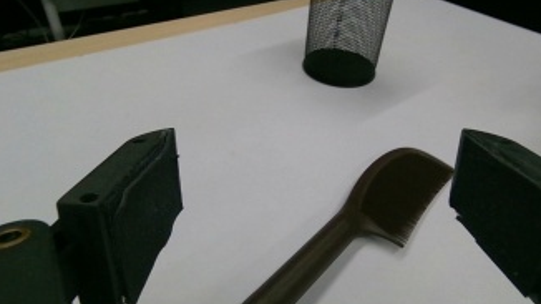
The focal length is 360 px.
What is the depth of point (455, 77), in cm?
42.3
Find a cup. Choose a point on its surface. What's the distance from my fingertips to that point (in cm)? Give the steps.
Where the fingertips would meet: at (326, 156), depth ≈ 11.2 cm
Cup: at (349, 19), depth ≈ 33.7 cm
Forward = object depth − fingertip depth = 33.7 − 11.2 = 22.5 cm
Right of the fingertips ≈ 4.2 cm
Down from the fingertips ≈ -12.4 cm
Straight-line distance = √(forward² + right² + down²) = √(22.5² + 4.2² + (-12.4)²) = 26.0 cm
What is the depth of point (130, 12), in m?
1.903
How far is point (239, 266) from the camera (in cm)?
21.0
